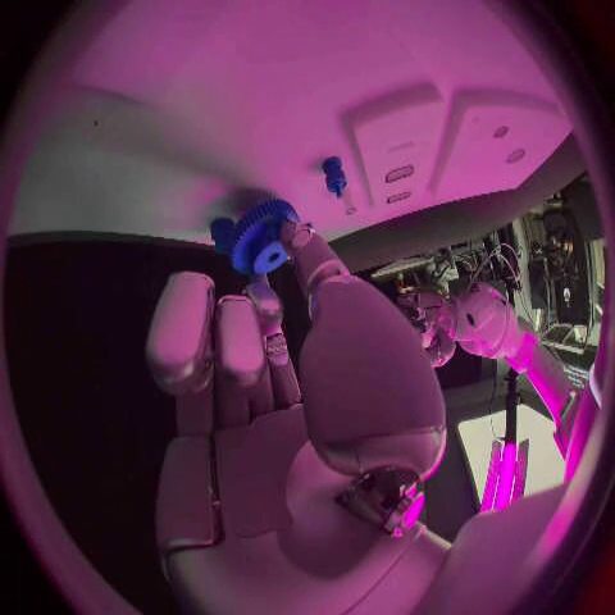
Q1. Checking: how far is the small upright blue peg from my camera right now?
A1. 100 millimetres

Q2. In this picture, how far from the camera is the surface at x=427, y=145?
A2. 77 millimetres

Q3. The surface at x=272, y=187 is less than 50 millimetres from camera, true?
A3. No

